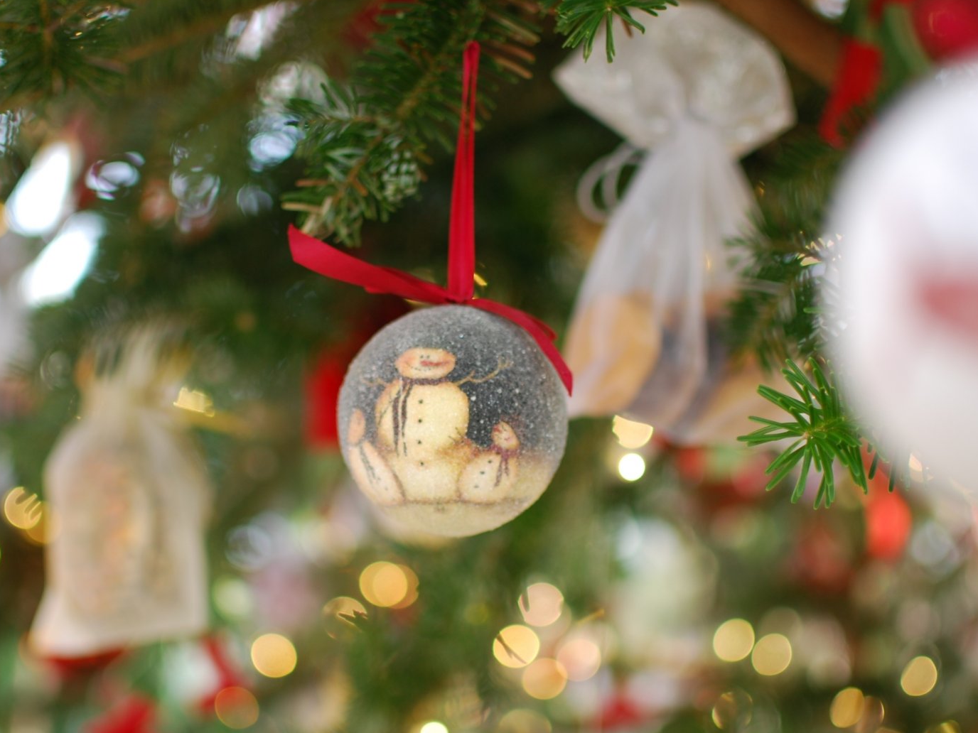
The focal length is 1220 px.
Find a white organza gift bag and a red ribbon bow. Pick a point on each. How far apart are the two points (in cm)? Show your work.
White organza gift bag: pixel (674, 224), depth ≈ 48.1 cm
Red ribbon bow: pixel (455, 243), depth ≈ 39.7 cm
Difference across the image ≈ 9.1 cm
Depth difference = 48.1 - 39.7 = 8.4 cm
Distance = √(difference across the image² + depth difference²) = √(9.1² + 8.4²) = 12.4 cm
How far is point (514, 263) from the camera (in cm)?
64.2
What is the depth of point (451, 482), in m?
0.365
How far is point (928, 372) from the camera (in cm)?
27.0
